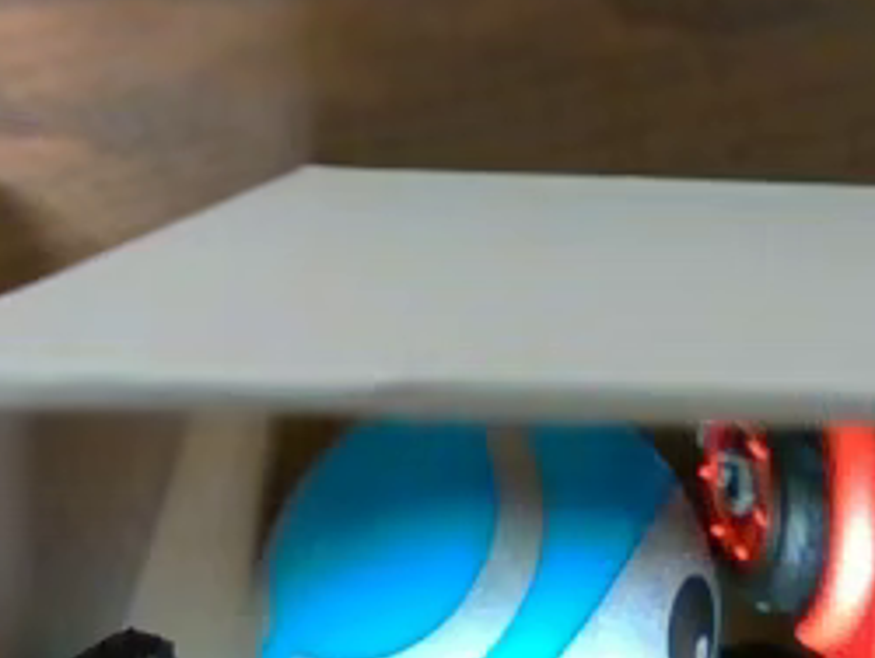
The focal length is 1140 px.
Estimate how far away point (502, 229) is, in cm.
13.0
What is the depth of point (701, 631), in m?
0.13
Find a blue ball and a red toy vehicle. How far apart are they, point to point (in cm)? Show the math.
Blue ball: pixel (495, 614), depth ≈ 11.6 cm
Red toy vehicle: pixel (873, 551), depth ≈ 13.4 cm
Difference in the image plane ≈ 4.3 cm
Depth difference = 13.4 − 11.6 = 1.8 cm
Distance = √(difference in the image plane² + depth difference²) = √(4.3² + 1.8²) = 4.7 cm
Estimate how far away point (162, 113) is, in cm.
16.7
